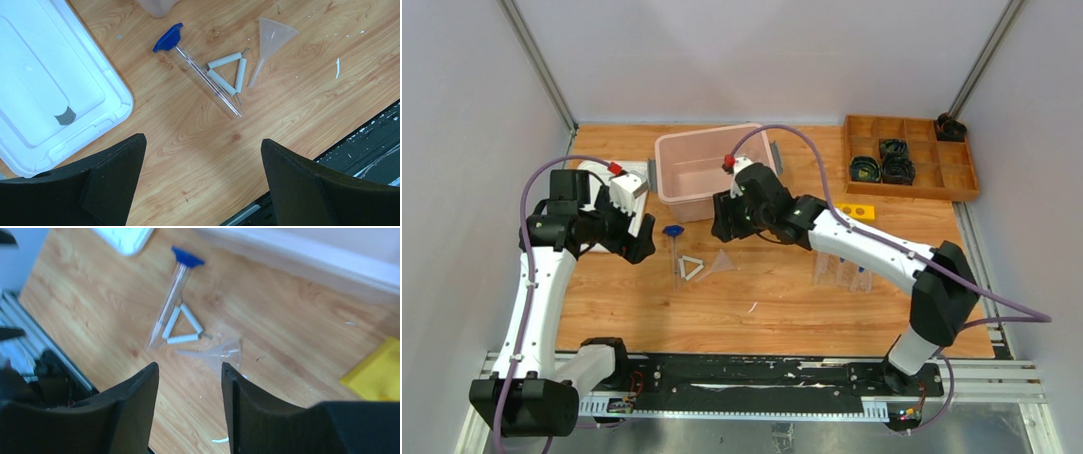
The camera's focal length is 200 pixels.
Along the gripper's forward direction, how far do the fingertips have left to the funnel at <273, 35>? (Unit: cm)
23
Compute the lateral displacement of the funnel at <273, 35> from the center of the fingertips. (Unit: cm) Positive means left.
-11
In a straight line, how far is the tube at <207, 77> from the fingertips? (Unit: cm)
19
